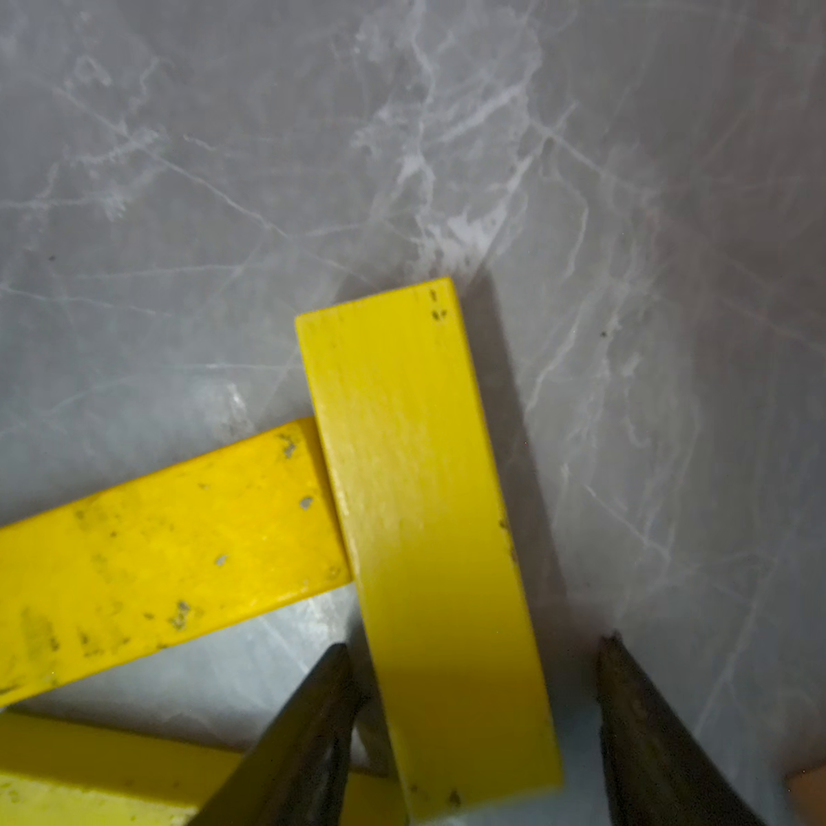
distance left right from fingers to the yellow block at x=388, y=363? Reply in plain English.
1.7 centimeters left, more or less.

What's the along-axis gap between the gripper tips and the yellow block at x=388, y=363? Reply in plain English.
1.6 centimeters from the fingertips.

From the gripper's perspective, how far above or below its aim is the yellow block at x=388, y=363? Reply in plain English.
5.6 centimeters up in the tool frame.

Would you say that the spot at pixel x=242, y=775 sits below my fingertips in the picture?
Yes.

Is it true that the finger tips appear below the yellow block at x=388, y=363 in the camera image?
Yes.

